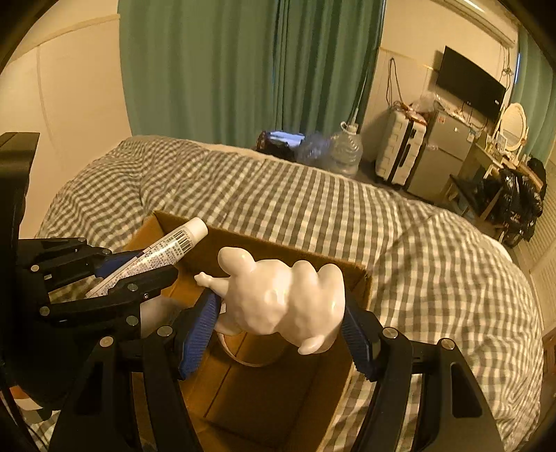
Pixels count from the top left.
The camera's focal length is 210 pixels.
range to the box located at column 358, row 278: 0.159 metres
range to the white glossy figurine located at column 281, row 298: 0.096 metres
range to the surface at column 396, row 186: 1.611 metres
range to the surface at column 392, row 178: 1.561 metres
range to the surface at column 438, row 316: 0.177 metres
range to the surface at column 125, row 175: 0.358 metres
